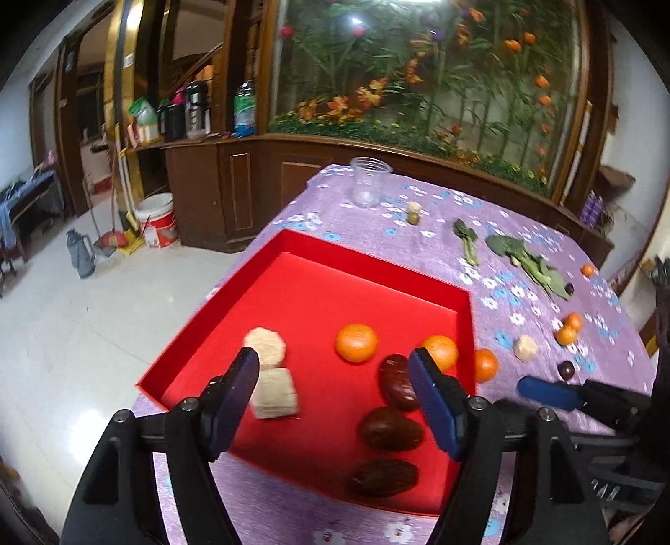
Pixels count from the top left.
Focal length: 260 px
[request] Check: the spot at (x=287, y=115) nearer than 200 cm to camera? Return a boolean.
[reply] true
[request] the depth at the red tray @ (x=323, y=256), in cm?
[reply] Approximately 30.2 cm.
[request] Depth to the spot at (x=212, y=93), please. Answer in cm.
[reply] The depth is 112.8 cm.
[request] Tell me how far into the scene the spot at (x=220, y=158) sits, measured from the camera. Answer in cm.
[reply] Close to 117.5 cm.
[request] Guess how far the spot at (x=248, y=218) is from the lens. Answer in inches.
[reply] Roughly 59.6 in from the viewpoint.
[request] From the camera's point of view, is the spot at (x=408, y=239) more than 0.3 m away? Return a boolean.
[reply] true
